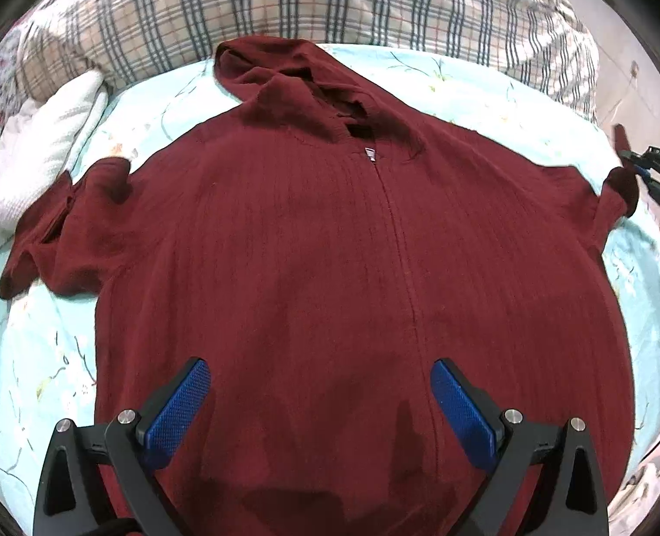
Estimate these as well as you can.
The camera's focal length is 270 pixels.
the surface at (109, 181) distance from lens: 177mm
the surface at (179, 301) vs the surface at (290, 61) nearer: the surface at (179, 301)
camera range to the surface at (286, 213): 195mm
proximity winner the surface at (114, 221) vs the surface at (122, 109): the surface at (114, 221)
